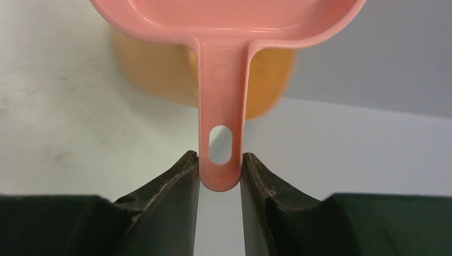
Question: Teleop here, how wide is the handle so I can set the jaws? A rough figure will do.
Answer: 24mm

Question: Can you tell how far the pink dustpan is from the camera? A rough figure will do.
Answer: 130mm

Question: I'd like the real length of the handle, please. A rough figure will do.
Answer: 81mm

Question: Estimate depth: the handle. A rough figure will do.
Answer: 117mm

